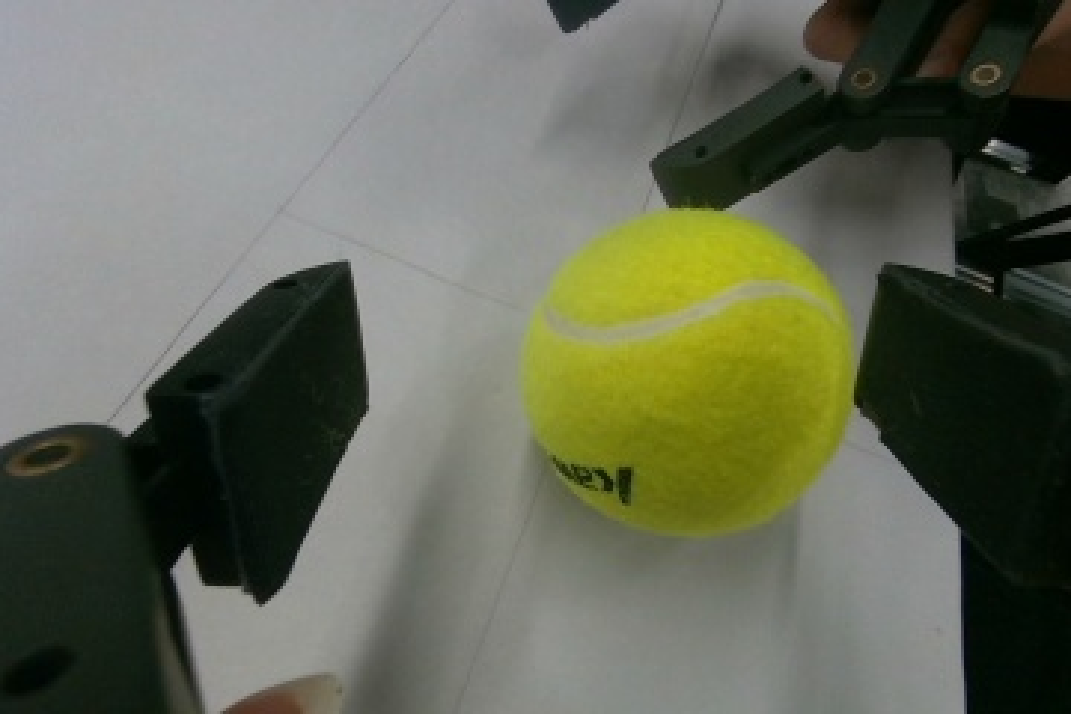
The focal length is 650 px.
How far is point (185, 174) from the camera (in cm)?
17.4
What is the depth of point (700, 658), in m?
0.142
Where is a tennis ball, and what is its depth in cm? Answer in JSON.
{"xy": [691, 370], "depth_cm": 10.4}
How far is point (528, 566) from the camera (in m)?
0.143
